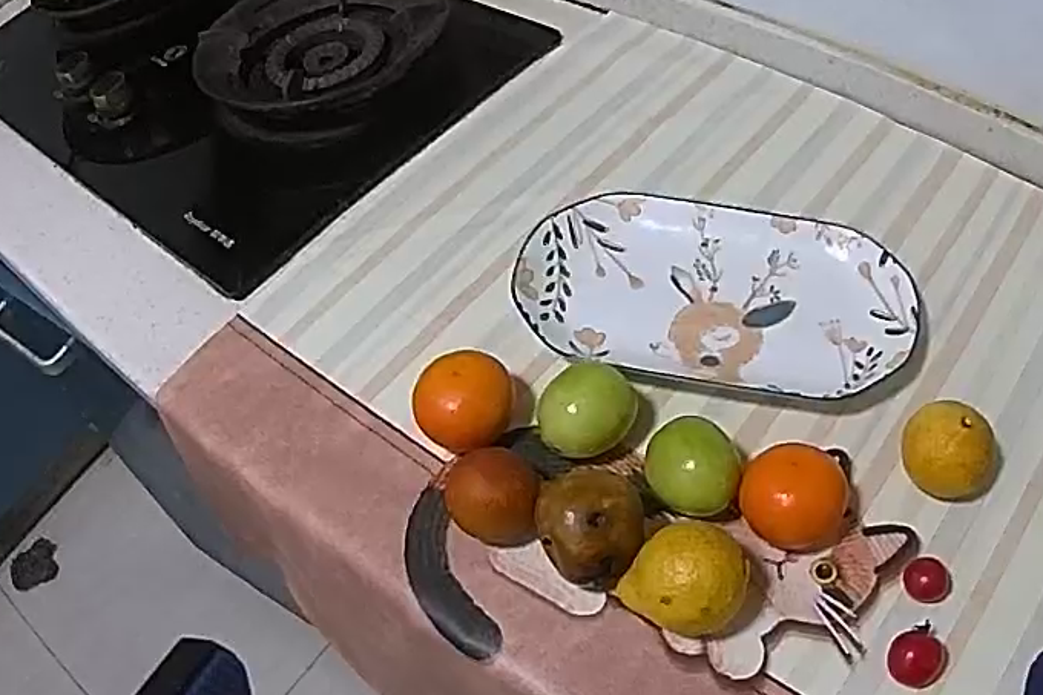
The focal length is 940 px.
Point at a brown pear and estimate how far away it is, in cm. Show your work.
Location: (591, 525)
Opposite edges: (591, 468), (591, 588)
Span in the image = 588 - 468 = 120 px
True span ≈ 6.6 cm
Depth = focal length × true span / span in the image = 940 × 6.6 / 120 = 51.7 cm
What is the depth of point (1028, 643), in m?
0.506
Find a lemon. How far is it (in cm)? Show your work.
Location: (686, 579)
Opposite edges: (643, 547), (746, 616)
Span in the image = √((746 - 643)² + (616 - 547)²) = 124 px
True span ≈ 6.7 cm
Depth = focal length × true span / span in the image = 940 × 6.7 / 124 = 50.8 cm
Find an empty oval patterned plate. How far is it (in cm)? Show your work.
Location: (721, 298)
Opposite edges: (514, 262), (925, 333)
Span in the image = √((925 - 514)² + (333 - 262)²) = 417 px
True span ≈ 28.6 cm
Depth = focal length × true span / span in the image = 940 × 28.6 / 417 = 64.5 cm
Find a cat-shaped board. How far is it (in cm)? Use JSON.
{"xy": [821, 571], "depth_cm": 54.0}
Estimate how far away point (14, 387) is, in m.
1.262
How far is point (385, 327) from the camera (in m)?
0.655
